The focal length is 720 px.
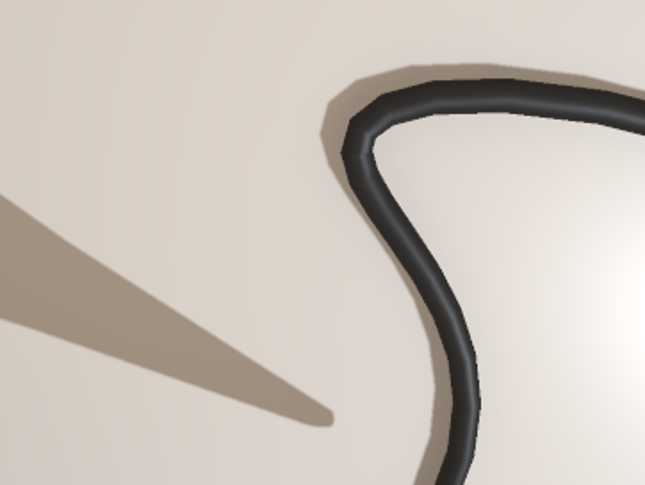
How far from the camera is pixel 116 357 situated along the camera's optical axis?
0.149m

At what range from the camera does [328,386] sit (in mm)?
156

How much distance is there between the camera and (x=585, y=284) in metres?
0.152

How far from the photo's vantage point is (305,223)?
0.143 meters

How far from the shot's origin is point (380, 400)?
0.518 feet

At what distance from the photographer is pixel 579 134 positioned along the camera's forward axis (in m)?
0.141

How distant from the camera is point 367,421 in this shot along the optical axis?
0.524 ft

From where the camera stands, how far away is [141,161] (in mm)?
135

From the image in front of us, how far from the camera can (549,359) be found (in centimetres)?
15.8

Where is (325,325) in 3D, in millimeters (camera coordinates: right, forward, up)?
(0, 150, -18)

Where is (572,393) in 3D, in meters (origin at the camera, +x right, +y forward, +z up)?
(0.054, 0.161, -0.033)
